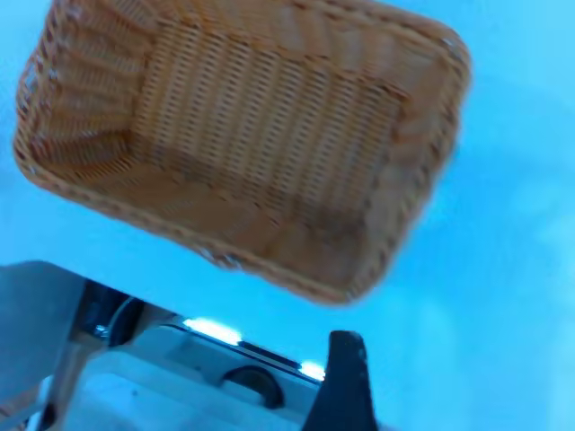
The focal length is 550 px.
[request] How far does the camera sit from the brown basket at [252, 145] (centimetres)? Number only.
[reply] 51.8
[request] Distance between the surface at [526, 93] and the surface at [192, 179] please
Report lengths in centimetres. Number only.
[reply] 31.4
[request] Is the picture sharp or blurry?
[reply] The picture is somewhat blurry, with soft edges throughout.
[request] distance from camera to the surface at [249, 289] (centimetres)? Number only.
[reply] 55.3
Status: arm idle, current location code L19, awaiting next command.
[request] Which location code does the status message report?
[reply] The status message reports location code L19.
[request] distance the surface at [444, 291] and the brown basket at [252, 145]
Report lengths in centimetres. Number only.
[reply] 22.8
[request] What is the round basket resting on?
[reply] The basket is rectangular with rounded corners, not round, and it rests on a bright blue surface.
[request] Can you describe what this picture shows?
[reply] An empty brown woven basket sits on a bright blue surface, with grey and black equipment along the lower left edge.
